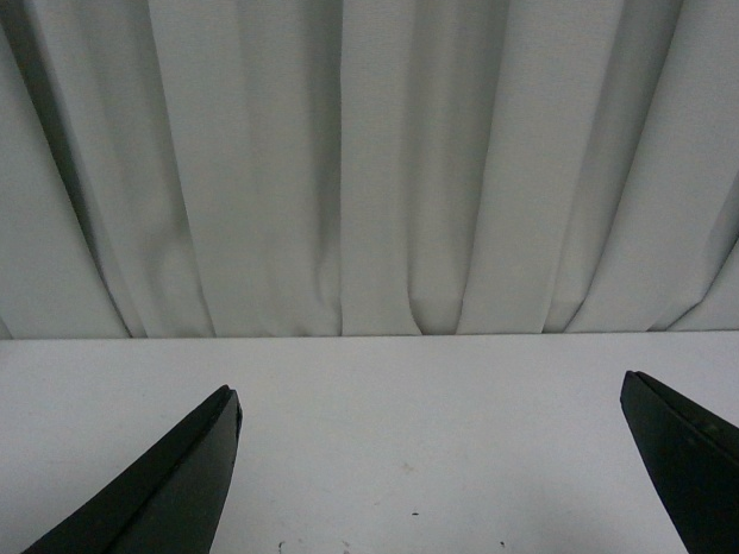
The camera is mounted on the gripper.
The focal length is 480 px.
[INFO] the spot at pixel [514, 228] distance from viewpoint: 44.5 centimeters
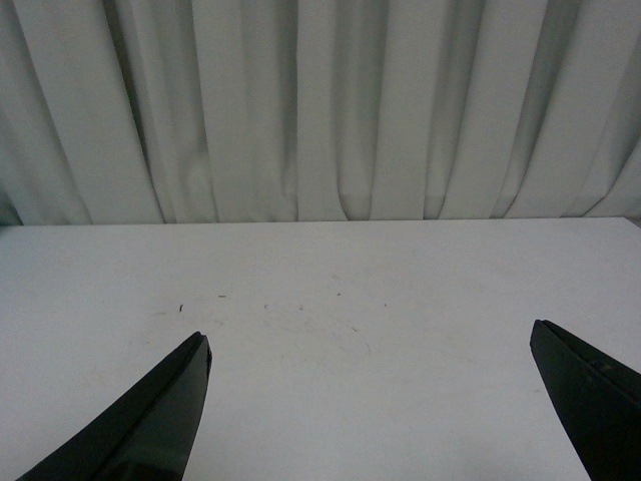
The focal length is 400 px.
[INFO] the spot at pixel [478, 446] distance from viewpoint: 35.5 centimeters
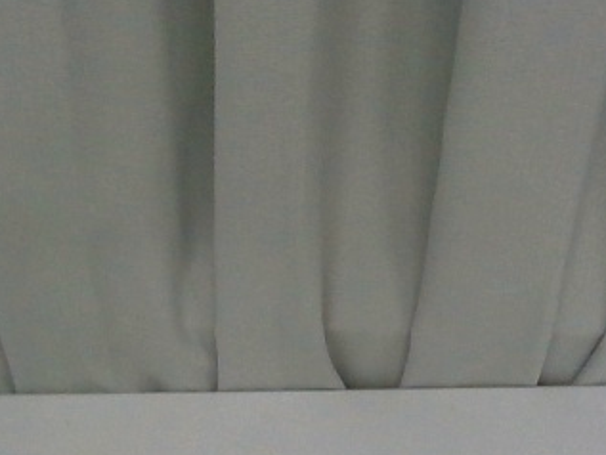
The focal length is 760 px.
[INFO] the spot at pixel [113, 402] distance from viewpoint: 53.4 centimeters
